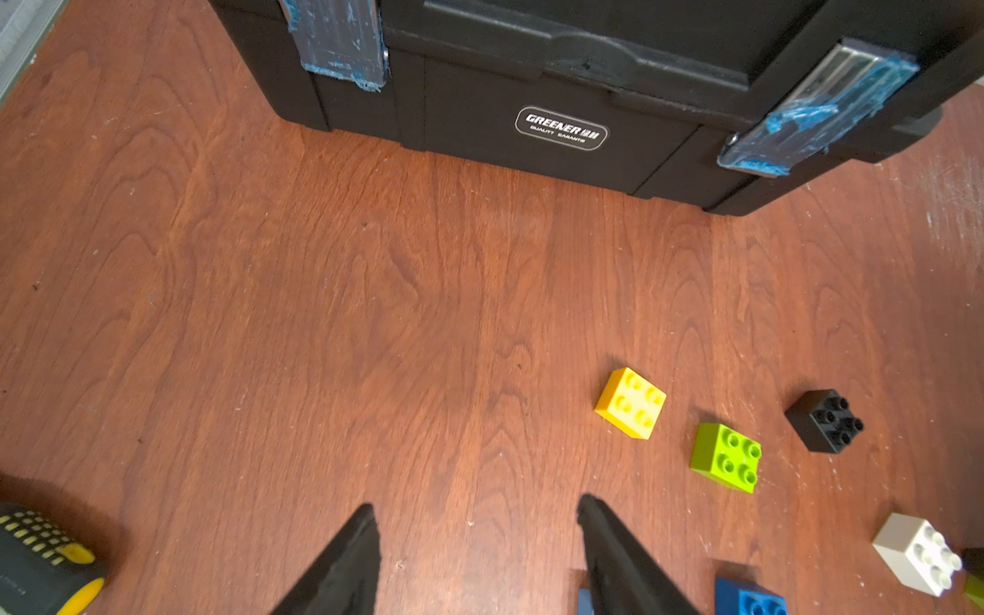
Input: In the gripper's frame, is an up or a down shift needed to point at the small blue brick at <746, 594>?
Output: For pointing at the small blue brick at <746, 594>, the required vertical shift in the end effector's frame is down.
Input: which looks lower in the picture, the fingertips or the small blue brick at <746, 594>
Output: The small blue brick at <746, 594> is lower in the picture.
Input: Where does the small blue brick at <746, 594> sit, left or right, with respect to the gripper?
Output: Should be right.
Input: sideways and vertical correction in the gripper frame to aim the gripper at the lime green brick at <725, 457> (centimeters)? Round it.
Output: The sideways and vertical offset from the gripper's axis to the lime green brick at <725, 457> is 16 cm right and 9 cm down.
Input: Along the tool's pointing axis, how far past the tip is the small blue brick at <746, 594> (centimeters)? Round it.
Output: Looks like 5 cm.
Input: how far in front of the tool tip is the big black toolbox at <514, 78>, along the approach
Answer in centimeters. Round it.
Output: 16 cm ahead.
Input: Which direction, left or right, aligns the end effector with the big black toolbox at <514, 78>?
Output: Pretty sure it's right.
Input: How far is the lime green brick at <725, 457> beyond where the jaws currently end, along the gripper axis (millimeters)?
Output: 97 mm along the approach axis.
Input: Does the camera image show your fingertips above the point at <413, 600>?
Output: Yes.
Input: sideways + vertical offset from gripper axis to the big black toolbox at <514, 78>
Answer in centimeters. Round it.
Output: To center the big black toolbox at <514, 78> on the tool axis, the gripper moves 1 cm right and 11 cm up.
